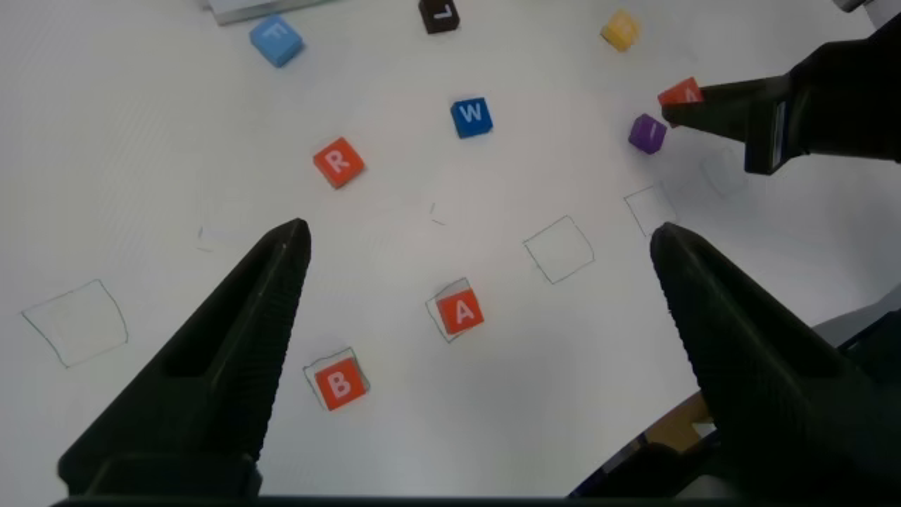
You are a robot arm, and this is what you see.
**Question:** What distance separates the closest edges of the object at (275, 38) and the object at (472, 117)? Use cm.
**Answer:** ~14 cm.

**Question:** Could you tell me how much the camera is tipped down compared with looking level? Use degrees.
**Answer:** ~71°.

